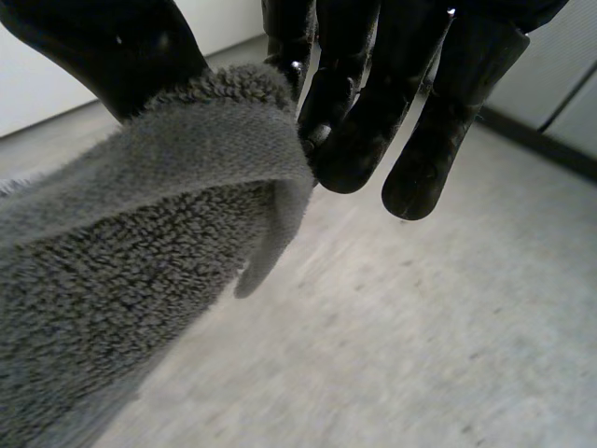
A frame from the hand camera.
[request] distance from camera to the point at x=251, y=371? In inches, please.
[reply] Depth: 22.4 in.
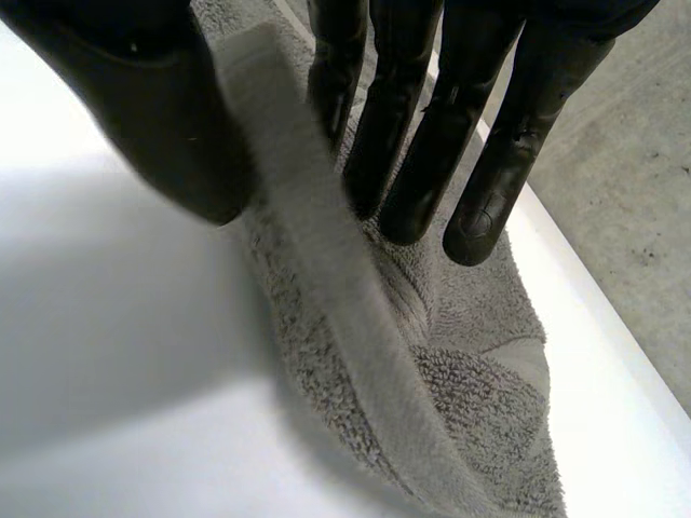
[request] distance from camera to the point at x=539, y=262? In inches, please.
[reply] Depth: 20.3 in.
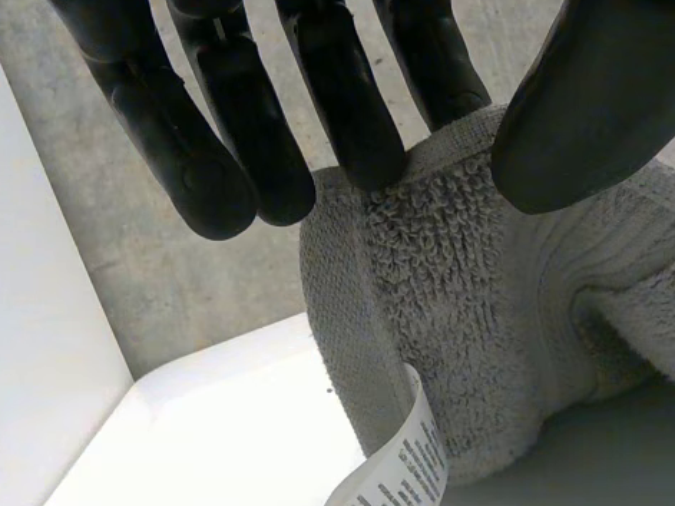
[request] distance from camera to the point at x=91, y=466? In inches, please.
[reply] Depth: 18.5 in.
